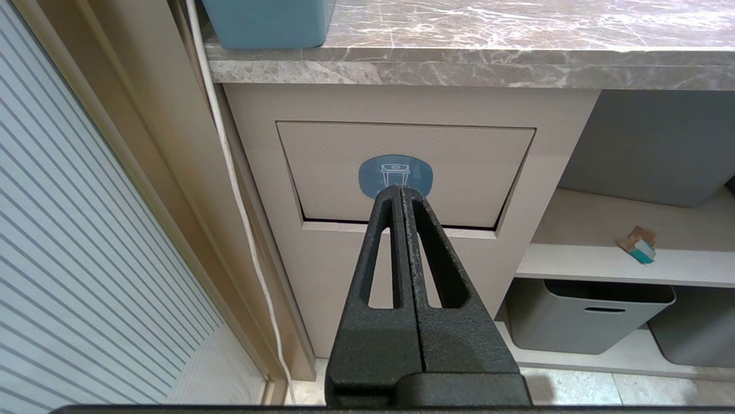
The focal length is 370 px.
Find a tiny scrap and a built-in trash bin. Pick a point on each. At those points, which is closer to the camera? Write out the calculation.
Tiny scrap: at (636, 245), depth ≈ 65.2 cm
Built-in trash bin: at (570, 315), depth ≈ 79.0 cm
Comparison: 65.2 < 79.0
Closer to the camera: tiny scrap
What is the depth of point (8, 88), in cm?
26.9
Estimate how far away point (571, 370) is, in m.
0.954
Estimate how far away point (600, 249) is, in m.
0.680
